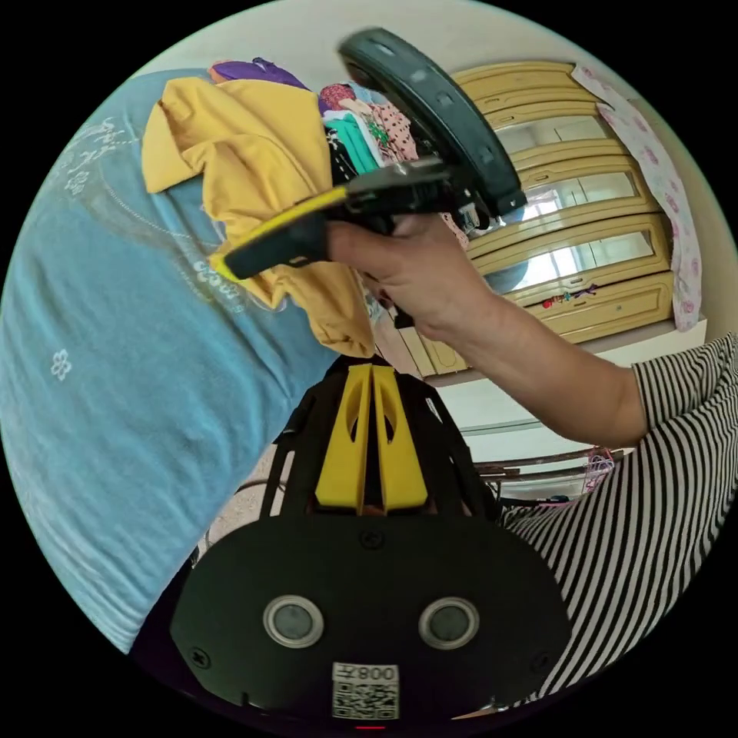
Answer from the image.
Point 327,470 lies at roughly 69 mm from the camera.
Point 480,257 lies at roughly 1023 mm from the camera.
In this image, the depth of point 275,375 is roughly 239 mm.
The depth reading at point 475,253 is 1015 mm.
